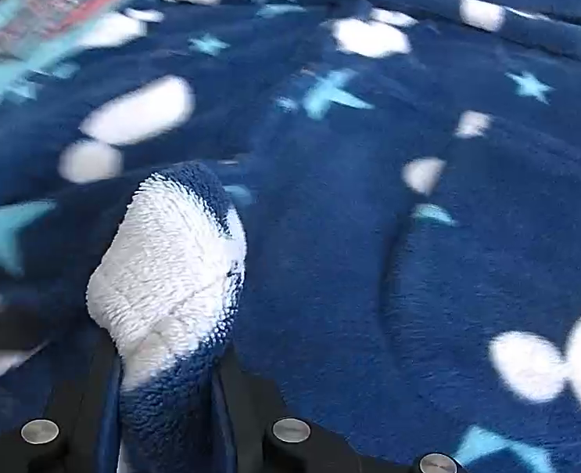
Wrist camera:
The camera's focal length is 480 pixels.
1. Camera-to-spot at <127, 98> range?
about 23.0 cm
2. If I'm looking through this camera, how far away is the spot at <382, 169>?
about 19.2 cm
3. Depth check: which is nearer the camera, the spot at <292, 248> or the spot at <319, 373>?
the spot at <319, 373>
